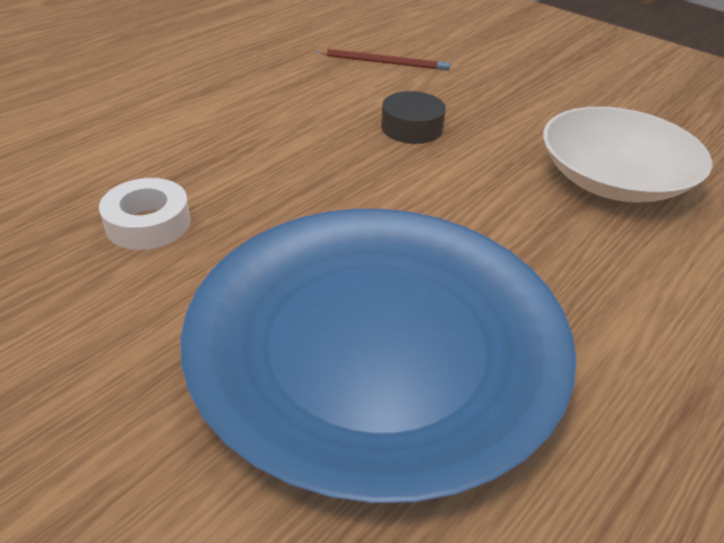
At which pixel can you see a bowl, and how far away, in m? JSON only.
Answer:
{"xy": [626, 154], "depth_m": 0.548}

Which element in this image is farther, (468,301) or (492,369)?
(468,301)

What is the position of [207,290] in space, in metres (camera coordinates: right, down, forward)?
(-0.092, 0.011, 0.388)

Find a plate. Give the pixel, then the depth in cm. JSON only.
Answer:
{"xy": [378, 355], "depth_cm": 37.3}

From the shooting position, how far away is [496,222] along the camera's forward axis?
0.479 meters

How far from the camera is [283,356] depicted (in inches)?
14.56

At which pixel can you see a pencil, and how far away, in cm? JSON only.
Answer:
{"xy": [386, 59], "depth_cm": 67.1}

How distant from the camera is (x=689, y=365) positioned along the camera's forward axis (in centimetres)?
38.1

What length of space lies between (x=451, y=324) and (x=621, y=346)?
102 mm

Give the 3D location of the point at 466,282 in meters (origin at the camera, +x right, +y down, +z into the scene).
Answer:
(0.067, 0.007, 0.416)

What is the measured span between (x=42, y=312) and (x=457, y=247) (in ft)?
0.861

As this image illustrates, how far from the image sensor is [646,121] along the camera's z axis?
54.7 centimetres

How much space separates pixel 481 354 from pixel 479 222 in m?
0.133

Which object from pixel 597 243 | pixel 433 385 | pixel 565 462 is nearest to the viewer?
pixel 565 462

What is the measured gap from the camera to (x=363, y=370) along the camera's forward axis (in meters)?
0.365

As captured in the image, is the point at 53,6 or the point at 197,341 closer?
the point at 197,341

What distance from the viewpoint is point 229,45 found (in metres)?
0.696

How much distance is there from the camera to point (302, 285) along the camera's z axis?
41.4 cm

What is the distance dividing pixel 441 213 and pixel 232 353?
20.1 cm

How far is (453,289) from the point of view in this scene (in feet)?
1.362
